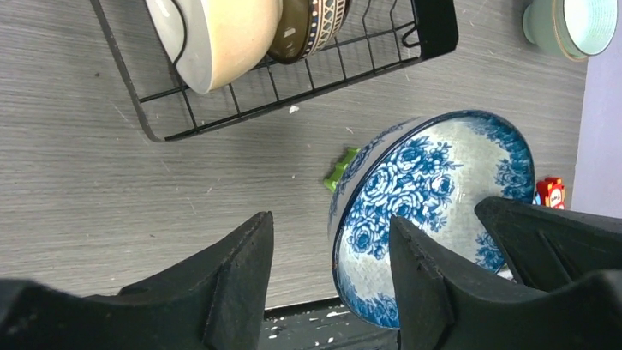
1. how far ahead along the gripper direction is the plain cream bowl seen at (230, 2)
A. 115 mm
B. 375 mm
C. 253 mm
D. 171 mm
A
2. how far ahead along the gripper direction is the blue-patterned white bowl seen at (450, 159)
A. 17 mm
B. 33 mm
C. 64 mm
C
3. What lateral offset separates the plain cream bowl seen at (230, 2) from the gripper's fingertips?
A. right: 53 mm
B. left: 53 mm
B
